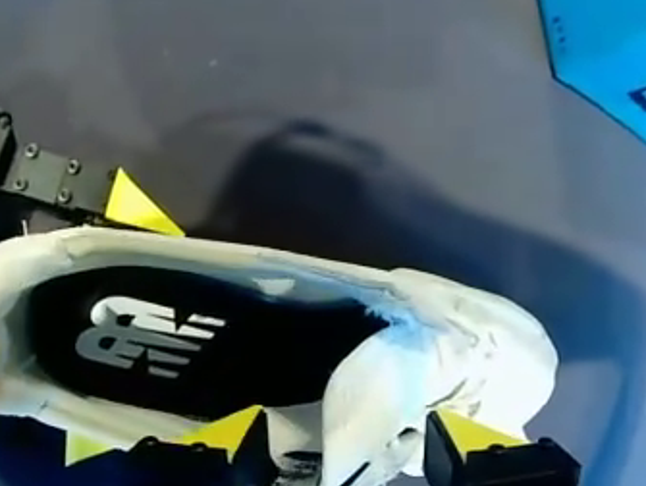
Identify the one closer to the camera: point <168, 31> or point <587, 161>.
point <168, 31>
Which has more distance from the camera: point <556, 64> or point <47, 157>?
point <556, 64>
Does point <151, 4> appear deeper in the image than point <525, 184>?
nope
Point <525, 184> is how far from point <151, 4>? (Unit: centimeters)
29.2
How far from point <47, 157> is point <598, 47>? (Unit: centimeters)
40.2
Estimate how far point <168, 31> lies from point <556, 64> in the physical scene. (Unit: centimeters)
33.6
